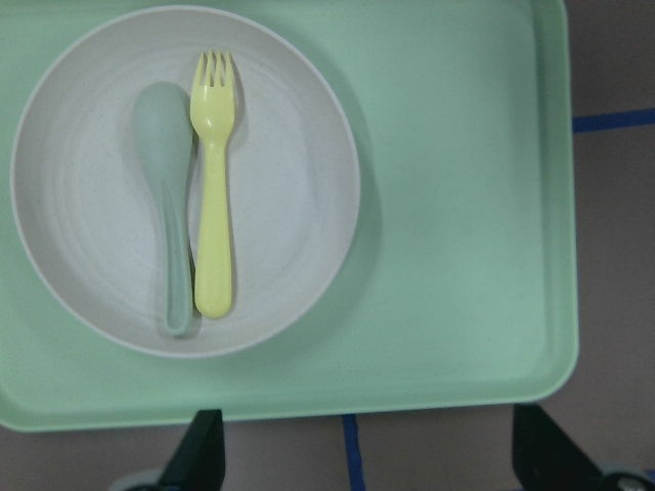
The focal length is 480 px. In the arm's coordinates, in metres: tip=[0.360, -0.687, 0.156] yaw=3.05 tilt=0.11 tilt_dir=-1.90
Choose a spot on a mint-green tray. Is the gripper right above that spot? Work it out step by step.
Mint-green tray: at (448, 309)
Where the gripper would land: (345, 340)
Offset right in the picture ≈ 0.065 m
Offset up in the picture ≈ 0.018 m
Picture right, in the arm's axes = (cos(yaw), sin(yaw)) = (cos(3.05), sin(3.05)) = (-0.996, 0.091)
Picture up, in the arm's axes = (-sin(yaw), cos(yaw)) = (-0.091, -0.996)
Move = offset right × picture right + offset up × picture up = 0.065 × (-0.996, 0.091) + 0.018 × (-0.091, -0.996) = (-0.066, -0.012) m
New position = tip + move = (0.360, -0.687) + (-0.066, -0.012) = (0.294, -0.699) m
Length of the move = √((-0.066)² + (-0.012)²) = 0.067 m
Lined up (within 0.02 m)? 0.067 ≥ 0.02, so no
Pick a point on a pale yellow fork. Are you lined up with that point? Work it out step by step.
Pale yellow fork: at (212, 92)
Where the gripper would land: (345, 340)
Offset right in the picture ≈ -0.074 m
Offset up in the picture ≈ 0.148 m
Picture right, in the arm's axes = (cos(yaw), sin(yaw)) = (cos(3.05), sin(3.05)) = (-0.996, 0.091)
Picture up, in the arm's axes = (-sin(yaw), cos(yaw)) = (-0.091, -0.996)
Move = offset right × picture right + offset up × picture up = -0.074 × (-0.996, 0.091) + 0.148 × (-0.091, -0.996) = (0.060, -0.154) m
New position = tip + move = (0.360, -0.687) + (0.060, -0.154) = (0.420, -0.841) m
Length of the move = √(0.060² + (-0.154)²) = 0.165 m
Lined up (within 0.02 m)? 0.165 ≥ 0.02, so no
